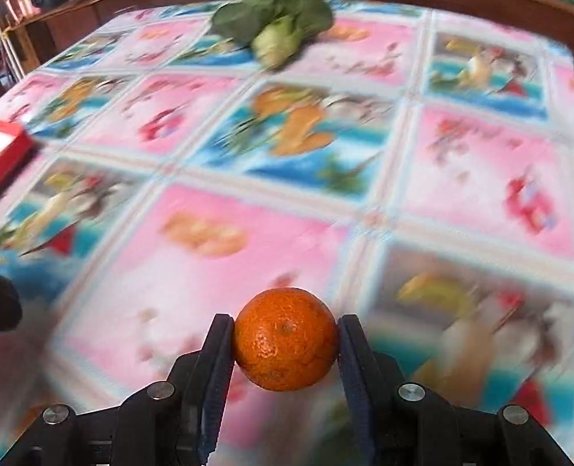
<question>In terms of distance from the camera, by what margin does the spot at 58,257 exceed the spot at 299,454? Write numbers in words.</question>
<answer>eight centimetres</answer>
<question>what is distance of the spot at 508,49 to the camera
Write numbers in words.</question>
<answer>thirty centimetres</answer>
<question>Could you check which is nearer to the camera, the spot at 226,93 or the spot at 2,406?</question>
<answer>the spot at 2,406</answer>
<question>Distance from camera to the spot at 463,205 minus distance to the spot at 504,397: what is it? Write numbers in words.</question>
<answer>seven centimetres</answer>
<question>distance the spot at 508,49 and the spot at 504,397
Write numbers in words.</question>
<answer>thirty-six centimetres</answer>
